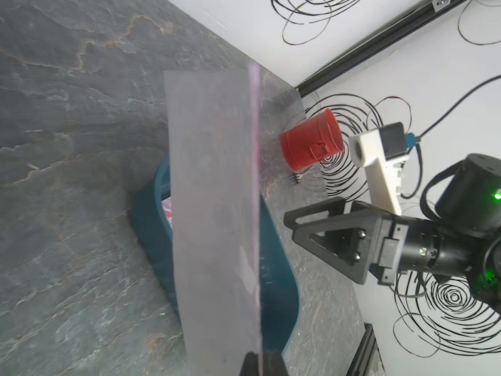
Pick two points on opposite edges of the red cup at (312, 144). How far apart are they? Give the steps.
Real span ≈ 8.9 cm
Edge pixels: (303, 122), (320, 161)
Span in pixels = √((320 − 303)² + (161 − 122)²) = 43 px
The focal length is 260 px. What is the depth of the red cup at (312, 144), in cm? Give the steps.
Depth = focal length × real span / span in pixels = 260 × 8.9 / 43 = 53.8 cm
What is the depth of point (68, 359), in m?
0.198
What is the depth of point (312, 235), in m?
0.261
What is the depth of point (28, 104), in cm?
21.8
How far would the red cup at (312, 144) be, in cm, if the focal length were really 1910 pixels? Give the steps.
Depth = focal length × real span / span in pixels = 1910 × 8.9 / 43 = 395.3 cm
